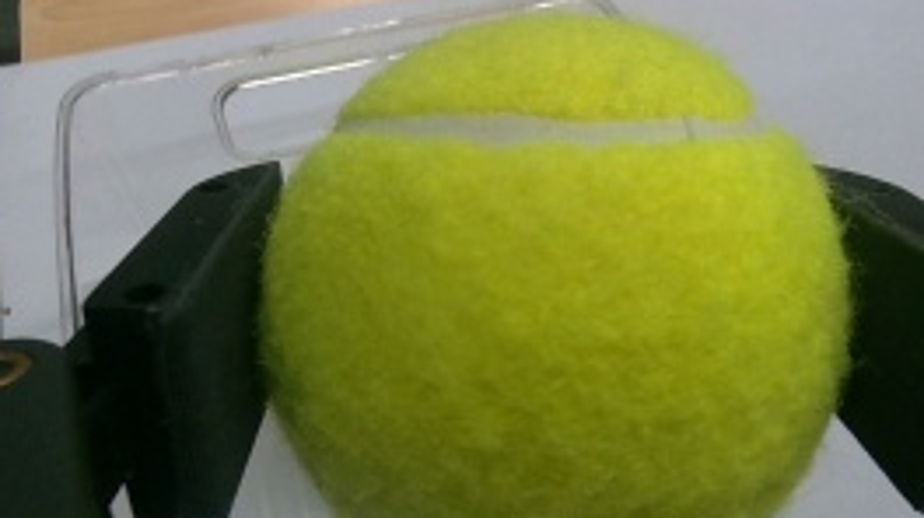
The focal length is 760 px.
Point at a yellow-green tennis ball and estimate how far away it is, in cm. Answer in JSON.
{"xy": [554, 306], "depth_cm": 7.3}
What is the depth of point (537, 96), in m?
0.081
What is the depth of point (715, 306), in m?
0.074
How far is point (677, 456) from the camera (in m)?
0.075
